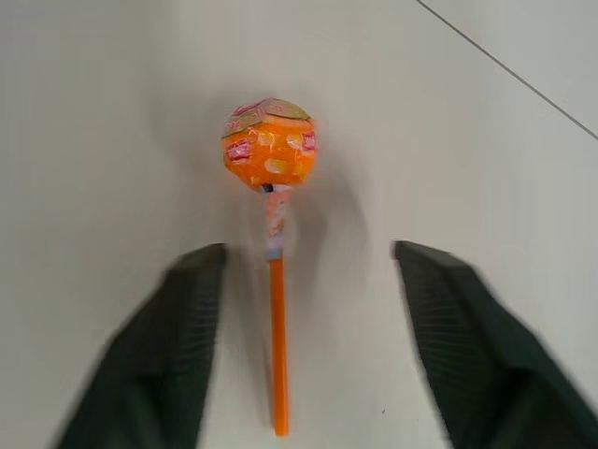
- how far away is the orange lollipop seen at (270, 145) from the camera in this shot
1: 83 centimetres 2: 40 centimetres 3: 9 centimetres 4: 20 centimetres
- 3
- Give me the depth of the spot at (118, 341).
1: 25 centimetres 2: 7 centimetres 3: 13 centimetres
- 2
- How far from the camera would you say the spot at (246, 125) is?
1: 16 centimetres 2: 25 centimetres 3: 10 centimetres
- 3
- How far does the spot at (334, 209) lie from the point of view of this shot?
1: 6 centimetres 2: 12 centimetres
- 2
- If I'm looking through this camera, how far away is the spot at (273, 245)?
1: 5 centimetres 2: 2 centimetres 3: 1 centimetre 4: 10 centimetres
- 4
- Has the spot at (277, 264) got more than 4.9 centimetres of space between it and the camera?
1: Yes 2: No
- 1
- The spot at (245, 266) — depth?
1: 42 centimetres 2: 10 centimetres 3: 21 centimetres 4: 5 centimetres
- 2
